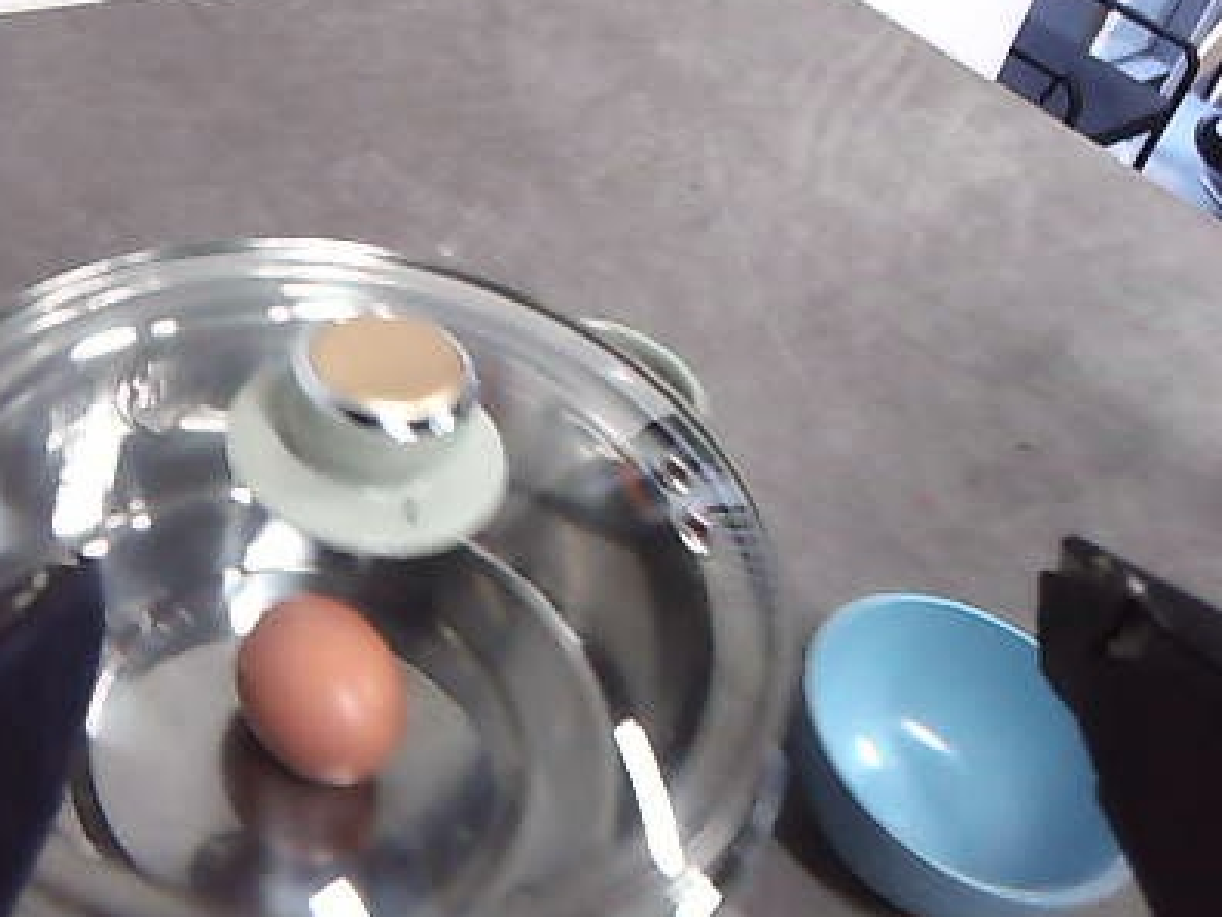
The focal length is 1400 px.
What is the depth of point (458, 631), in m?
0.470
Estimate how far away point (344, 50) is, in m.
0.848
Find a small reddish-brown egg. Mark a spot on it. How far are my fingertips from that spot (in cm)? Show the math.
Where the fingertips would meet: pixel (577, 591), depth ~ 13.3 cm
Small reddish-brown egg: pixel (325, 686), depth ~ 39.1 cm
Ahead = object depth - fingertip depth = 39.1 - 13.3 = 25.8 cm
Right of the fingertips ~ -7.0 cm
Down from the fingertips ~ 7.9 cm
Straight-line distance = sqrt(ahead**2 + right**2 + down**2) = sqrt(25.8**2 + (-7.0)**2 + 7.9**2) = 27.9 cm
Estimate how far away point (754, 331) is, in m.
0.724
